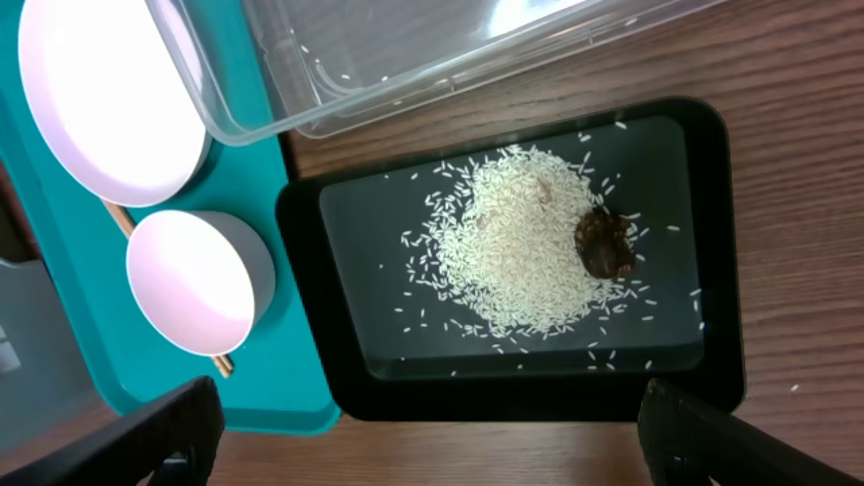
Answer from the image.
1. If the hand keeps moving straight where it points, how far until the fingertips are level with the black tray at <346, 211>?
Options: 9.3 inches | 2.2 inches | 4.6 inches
9.3 inches
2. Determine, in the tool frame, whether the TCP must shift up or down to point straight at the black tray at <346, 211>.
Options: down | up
down
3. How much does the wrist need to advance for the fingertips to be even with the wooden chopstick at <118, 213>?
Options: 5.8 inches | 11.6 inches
11.6 inches
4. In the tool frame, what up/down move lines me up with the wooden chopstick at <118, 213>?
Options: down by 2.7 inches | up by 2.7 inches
down by 2.7 inches
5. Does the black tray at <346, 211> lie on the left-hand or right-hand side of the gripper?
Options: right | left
left
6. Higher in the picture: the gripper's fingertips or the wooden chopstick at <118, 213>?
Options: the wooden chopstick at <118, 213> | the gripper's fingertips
the wooden chopstick at <118, 213>
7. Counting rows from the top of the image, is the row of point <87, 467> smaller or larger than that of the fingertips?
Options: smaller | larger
larger
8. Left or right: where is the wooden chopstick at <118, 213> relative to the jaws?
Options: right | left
left
